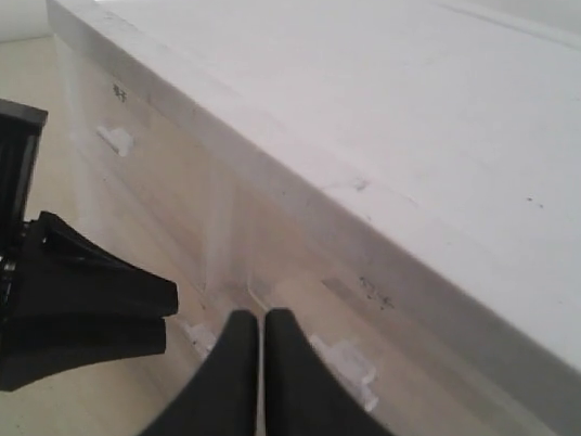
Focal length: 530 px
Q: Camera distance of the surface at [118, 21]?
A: 26.4 cm
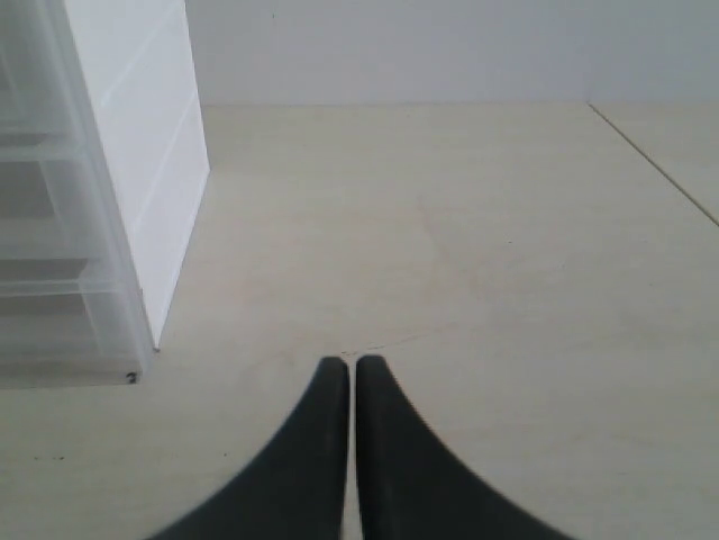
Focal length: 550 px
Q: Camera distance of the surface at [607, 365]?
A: 34.0 cm
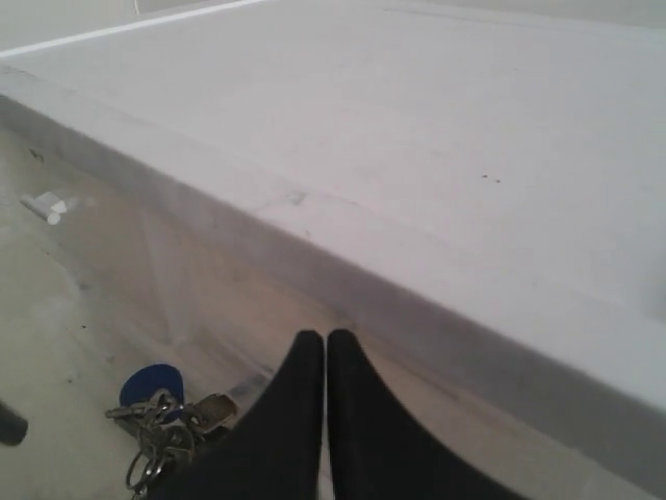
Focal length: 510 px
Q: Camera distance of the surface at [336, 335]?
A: 11.0 cm
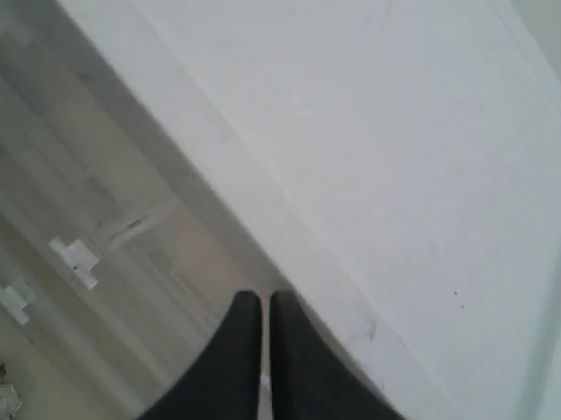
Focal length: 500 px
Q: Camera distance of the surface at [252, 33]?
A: 16.7 cm
